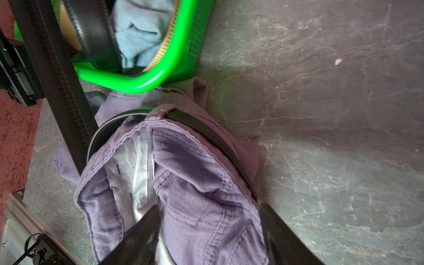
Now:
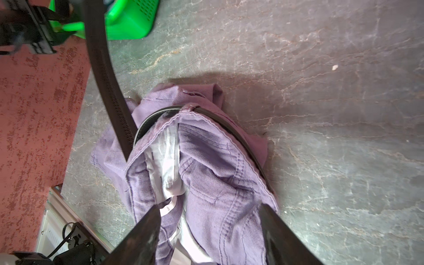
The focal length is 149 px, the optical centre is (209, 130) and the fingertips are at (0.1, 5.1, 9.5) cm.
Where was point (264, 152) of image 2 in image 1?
[255, 159]
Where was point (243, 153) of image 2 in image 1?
[230, 171]
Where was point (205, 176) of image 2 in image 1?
[185, 192]
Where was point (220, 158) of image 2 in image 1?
[204, 168]
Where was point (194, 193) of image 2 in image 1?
[172, 214]
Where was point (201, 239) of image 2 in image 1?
[181, 264]
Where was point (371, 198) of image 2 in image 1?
[373, 214]
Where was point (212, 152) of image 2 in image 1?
[194, 162]
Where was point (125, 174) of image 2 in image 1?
[77, 199]
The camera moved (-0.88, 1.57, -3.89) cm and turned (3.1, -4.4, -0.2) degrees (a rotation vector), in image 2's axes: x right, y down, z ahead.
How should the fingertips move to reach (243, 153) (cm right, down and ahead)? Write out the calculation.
In image 1: (230, 171)
Lens distortion: small
Without the rotation = (230, 171) rotated by (-3.1, 4.4, 0.2) degrees = (242, 181)
Parallax in y = 181 - 153 = 28 px
Pixels from centre = 181 - 130 = 51 px
Depth = (focal length * move down - pixels from centre * move ahead) / parallax = (149 * 1.57 - 51 * (-3.89)) / 28 = (233.93 - (-198.39)) / 28 = 432.32 / 28 = 15.4 cm
Right of the camera: about 3.5 cm
Down from the camera: about 2.1 cm
From the fingertips = (right, down, depth) - fingertips = (3.5, 2.1, 15.4) - (0.1, 5.1, 9.5) = (3.4, -3.0, 5.9) cm
Would the fingertips close on that exact spot? no
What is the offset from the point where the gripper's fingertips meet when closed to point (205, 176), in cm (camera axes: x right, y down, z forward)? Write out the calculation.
In image 1: (185, 192)
Lens distortion: small
Without the rotation = (185, 192) rotated by (-3.1, 4.4, 0.2) degrees = (196, 201)
Parallax in y = 201 - 176 = 25 px
Pixels from centre = 201 - 130 = 71 px
Depth = (focal length * move down - pixels from centre * move ahead) / parallax = (149 * 1.57 - 71 * (-3.89)) / 25 = (233.93 - (-276.19)) / 25 = 510.12 / 25 = 20.4 cm
Right of the camera: about -0.5 cm
Down from the camera: about 5.8 cm
From the fingertips = (right, down, depth) - fingertips = (-0.5, 5.8, 20.4) - (0.1, 5.1, 9.5) = (-0.6, 0.7, 10.9) cm
Would the fingertips close on that exact spot? no
